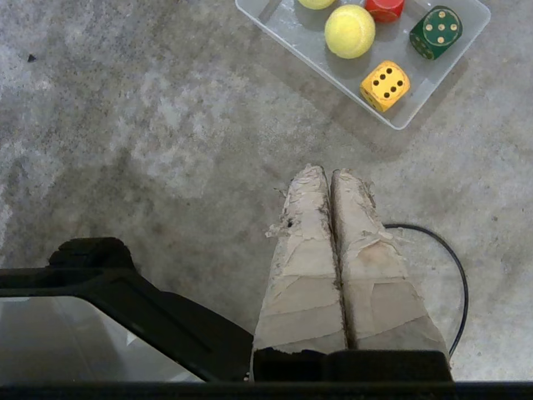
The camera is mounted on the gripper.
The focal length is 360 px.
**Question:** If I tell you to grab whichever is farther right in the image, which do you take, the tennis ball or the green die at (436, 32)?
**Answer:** the green die

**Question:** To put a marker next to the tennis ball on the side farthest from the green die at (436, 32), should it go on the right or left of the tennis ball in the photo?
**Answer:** left

